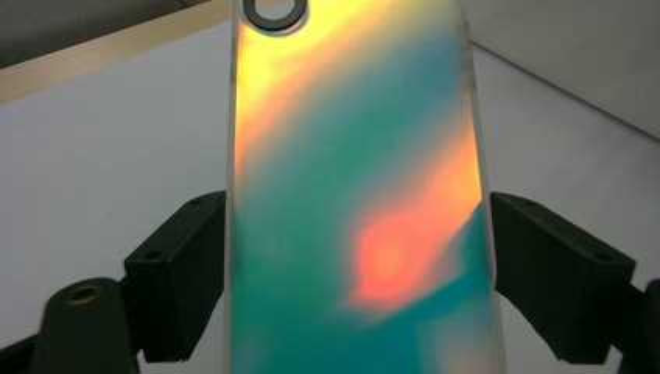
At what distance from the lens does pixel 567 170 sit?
0.801 feet

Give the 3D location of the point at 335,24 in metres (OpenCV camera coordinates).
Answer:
(0.001, -0.044, 0.090)

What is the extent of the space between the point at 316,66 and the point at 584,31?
27.0 centimetres

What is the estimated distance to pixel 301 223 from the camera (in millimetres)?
80

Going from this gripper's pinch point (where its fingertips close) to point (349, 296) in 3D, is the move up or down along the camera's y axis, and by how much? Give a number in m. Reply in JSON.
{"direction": "down", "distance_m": 0.018}

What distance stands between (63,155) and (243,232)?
0.239m

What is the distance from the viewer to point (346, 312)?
7.8 cm

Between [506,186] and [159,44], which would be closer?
[506,186]

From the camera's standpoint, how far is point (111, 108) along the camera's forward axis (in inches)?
10.79

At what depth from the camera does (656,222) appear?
0.716ft

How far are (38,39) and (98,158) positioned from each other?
1778 mm

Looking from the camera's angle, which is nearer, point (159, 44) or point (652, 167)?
point (652, 167)

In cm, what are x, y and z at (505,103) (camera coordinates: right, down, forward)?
(15.0, -7.2, 28.8)

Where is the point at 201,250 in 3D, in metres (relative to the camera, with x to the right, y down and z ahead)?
(-0.028, 0.014, 0.073)

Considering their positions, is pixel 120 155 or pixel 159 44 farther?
pixel 159 44

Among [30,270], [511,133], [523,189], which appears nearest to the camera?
[30,270]

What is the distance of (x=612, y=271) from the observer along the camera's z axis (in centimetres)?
6.1

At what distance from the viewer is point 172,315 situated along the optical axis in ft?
0.218

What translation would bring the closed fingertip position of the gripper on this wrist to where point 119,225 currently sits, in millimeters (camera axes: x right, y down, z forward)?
(-141, 16, 96)

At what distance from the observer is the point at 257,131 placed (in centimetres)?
8.4

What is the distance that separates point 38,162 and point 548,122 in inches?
15.27

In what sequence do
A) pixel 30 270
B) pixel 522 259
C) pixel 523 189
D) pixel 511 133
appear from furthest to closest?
pixel 511 133 > pixel 523 189 > pixel 30 270 > pixel 522 259

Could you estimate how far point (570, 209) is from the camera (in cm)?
22.4

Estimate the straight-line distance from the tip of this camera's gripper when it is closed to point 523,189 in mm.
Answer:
174

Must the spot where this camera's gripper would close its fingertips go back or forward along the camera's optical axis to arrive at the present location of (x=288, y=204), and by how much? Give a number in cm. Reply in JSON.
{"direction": "back", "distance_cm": 3.2}

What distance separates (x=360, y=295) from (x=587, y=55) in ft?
0.961
